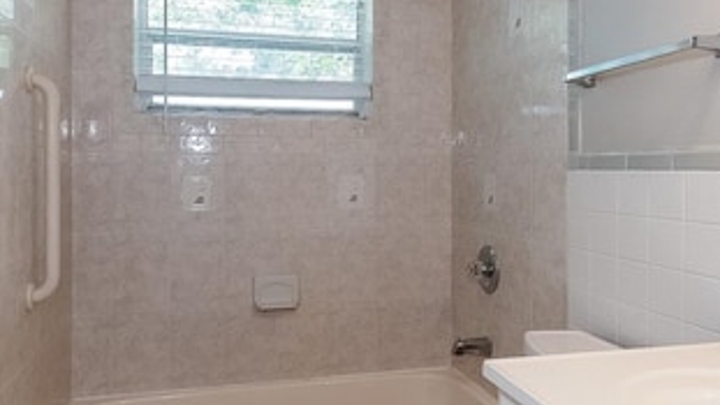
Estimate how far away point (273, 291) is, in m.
2.471
